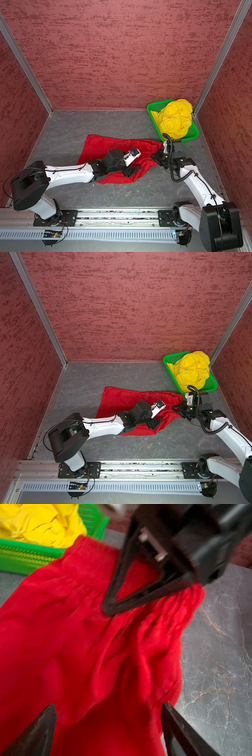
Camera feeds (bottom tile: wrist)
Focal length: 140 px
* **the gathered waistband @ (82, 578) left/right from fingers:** 2.5 cm to the left
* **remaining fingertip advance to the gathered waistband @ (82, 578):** 9.5 cm
